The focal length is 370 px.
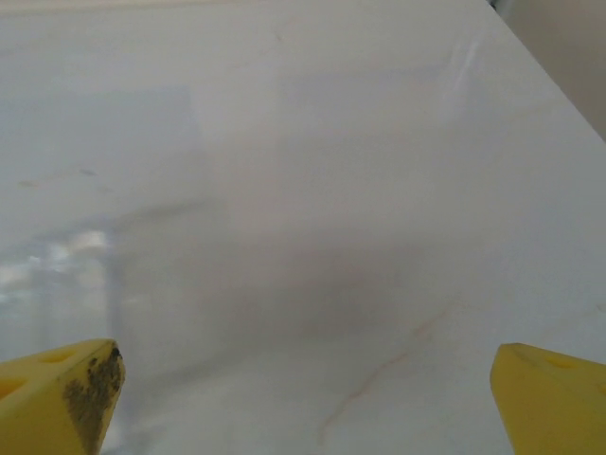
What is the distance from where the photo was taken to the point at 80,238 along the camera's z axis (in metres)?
0.242

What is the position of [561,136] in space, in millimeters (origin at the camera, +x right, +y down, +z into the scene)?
(218, -76, 308)

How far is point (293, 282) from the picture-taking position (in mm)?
229

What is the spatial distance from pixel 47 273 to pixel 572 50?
49.0 cm

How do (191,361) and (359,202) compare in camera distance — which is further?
(359,202)

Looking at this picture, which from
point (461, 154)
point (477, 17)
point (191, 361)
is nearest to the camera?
point (191, 361)

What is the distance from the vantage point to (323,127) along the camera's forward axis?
304mm

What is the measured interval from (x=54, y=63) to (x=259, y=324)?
31.5 cm

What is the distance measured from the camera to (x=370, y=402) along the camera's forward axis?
19.4cm

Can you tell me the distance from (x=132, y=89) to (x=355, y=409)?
30.7 cm

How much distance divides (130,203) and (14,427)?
8.43 inches

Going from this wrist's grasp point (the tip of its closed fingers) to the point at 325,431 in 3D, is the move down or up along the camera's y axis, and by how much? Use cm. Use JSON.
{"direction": "down", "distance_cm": 6.9}

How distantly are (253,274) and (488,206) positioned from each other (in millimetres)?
173

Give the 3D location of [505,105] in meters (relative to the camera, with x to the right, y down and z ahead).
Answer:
(0.180, -0.108, 0.326)

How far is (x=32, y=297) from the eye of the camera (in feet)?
0.720

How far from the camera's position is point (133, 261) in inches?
9.21

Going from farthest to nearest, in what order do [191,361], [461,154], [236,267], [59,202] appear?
[461,154] → [59,202] → [236,267] → [191,361]

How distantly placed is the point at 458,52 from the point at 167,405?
0.390 meters

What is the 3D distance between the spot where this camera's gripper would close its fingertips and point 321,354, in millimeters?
118

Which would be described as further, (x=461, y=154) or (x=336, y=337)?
(x=461, y=154)

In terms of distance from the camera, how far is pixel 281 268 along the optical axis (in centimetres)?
23.4

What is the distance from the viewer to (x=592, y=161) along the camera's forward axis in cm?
29.3

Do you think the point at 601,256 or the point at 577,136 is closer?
the point at 601,256

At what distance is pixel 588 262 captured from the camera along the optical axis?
243mm

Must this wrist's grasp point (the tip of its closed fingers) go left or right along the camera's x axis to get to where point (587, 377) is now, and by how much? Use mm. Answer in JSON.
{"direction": "right", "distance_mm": 55}

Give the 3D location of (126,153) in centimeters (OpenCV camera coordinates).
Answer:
(-13.4, -5.7, 28.3)

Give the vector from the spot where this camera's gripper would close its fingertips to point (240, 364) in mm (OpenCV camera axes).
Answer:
(-35, 41, 108)
